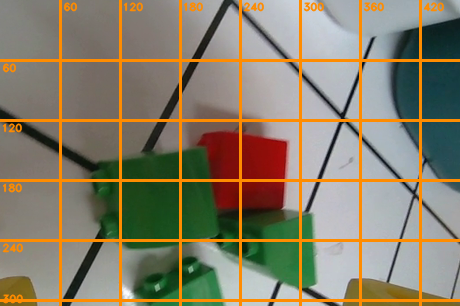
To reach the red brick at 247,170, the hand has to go right.
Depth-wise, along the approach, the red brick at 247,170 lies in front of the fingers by 2.5 in.
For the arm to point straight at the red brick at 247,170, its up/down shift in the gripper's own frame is 0.2 in up.
